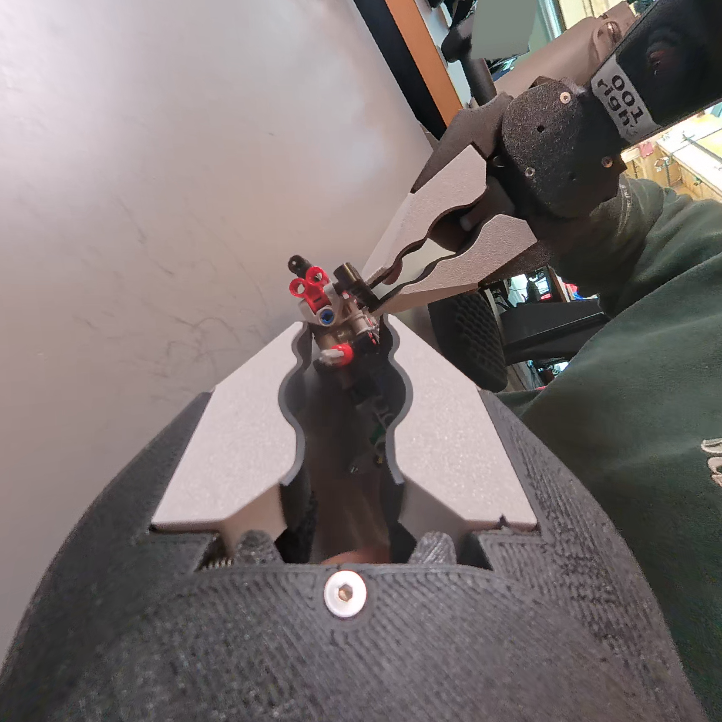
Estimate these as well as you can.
distance from camera to point (449, 507)? Tell me briefly.
Answer:
That's 67 mm.
I'd like to know how much farther point (394, 137) is than point (349, 502) from where the camera is. Tell me briefly.
Answer:
254 mm more distance.
What's the z-distance of point (545, 60) from the camera? Tell me briefly.
Answer:
About 573 mm from the camera.
What's the distance from my viewpoint to point (137, 512)? Tell me briefly.
Answer:
63 mm or so.
